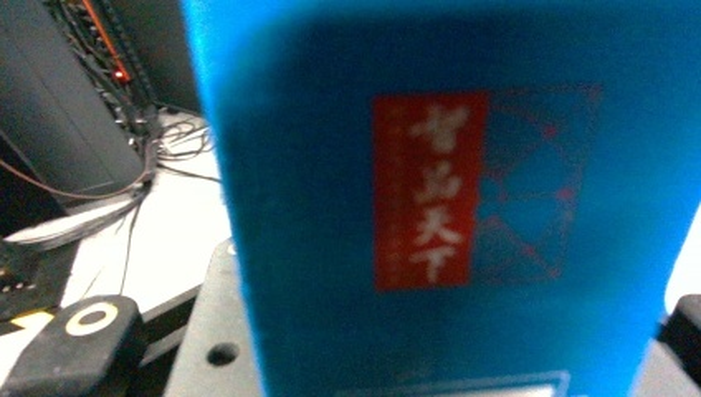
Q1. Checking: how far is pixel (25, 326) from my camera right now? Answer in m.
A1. 1.086m

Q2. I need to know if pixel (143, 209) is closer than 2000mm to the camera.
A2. yes

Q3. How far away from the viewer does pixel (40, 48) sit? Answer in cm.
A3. 107.1cm

